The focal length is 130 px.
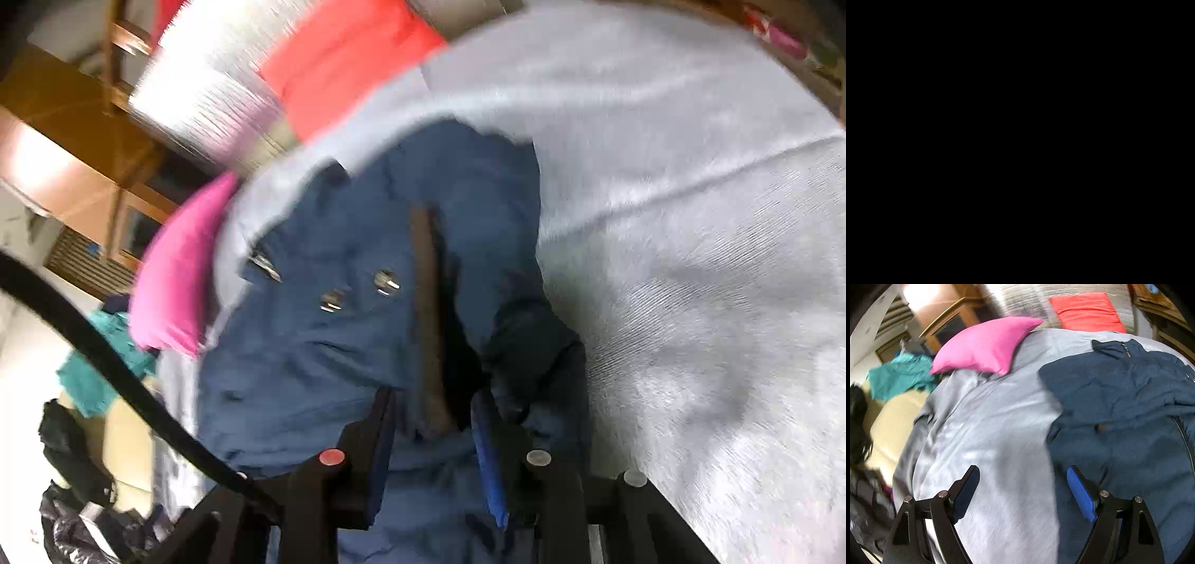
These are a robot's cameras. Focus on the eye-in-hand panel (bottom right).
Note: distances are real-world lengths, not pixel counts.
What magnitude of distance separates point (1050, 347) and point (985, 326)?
0.771 ft

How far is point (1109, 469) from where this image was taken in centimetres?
12.3

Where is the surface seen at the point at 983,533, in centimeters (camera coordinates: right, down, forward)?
(-5.6, 14.6, 14.1)

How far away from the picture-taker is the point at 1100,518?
4.9 centimetres

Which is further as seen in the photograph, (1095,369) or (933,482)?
(933,482)

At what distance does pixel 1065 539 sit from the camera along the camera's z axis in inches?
4.05

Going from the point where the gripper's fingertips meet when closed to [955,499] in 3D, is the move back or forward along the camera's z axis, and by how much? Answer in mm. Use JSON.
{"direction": "back", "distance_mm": 65}

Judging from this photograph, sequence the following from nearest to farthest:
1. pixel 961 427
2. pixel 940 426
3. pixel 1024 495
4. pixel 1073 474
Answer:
pixel 1073 474, pixel 1024 495, pixel 961 427, pixel 940 426

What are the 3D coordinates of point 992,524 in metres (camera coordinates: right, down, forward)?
(-0.041, 0.128, 0.146)

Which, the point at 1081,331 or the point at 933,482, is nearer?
the point at 933,482

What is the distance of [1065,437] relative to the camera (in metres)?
0.175

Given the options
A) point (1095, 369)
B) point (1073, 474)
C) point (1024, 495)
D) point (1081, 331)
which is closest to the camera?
point (1073, 474)

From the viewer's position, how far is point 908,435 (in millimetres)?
333

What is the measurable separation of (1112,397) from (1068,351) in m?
0.314

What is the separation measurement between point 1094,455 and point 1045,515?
9.2cm

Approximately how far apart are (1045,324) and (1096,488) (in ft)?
3.179

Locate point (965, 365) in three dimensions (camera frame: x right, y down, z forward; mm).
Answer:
(-177, -208, 349)

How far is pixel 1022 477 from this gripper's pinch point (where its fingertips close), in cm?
5.2

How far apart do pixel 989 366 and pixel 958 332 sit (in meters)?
0.595

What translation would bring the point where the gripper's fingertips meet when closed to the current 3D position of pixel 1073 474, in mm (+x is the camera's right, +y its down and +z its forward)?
(41, -1, -36)

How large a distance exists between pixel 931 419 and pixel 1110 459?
49.8cm

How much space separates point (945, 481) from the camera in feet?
0.740

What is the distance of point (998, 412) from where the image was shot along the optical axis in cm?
28.2

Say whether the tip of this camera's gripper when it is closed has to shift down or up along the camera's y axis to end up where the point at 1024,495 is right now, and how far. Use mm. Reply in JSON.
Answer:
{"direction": "down", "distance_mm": 48}

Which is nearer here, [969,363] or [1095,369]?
[1095,369]

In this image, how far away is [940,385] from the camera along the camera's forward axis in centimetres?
42.1

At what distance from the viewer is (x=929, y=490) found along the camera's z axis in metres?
0.224
